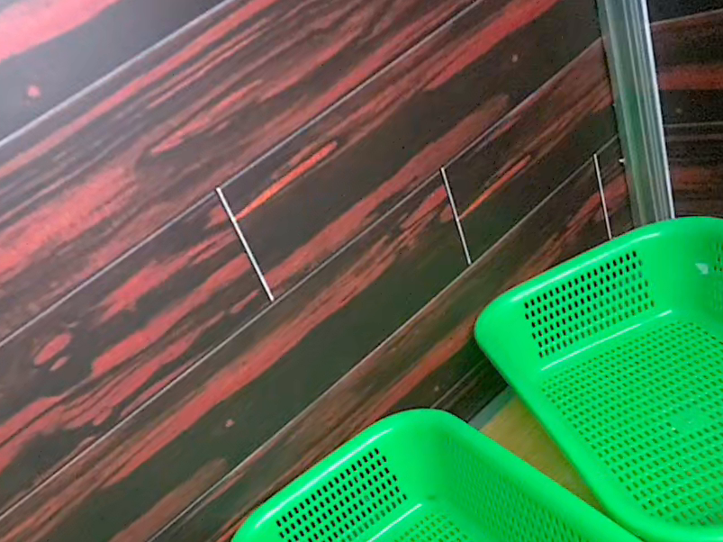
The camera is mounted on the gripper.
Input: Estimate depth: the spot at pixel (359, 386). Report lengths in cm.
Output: 64.7 cm.
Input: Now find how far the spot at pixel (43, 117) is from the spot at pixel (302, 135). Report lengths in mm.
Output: 223 mm.
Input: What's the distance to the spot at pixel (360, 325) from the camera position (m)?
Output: 0.634 m.
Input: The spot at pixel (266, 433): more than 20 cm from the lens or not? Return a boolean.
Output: True
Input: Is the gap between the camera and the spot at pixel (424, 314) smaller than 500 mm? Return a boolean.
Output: False
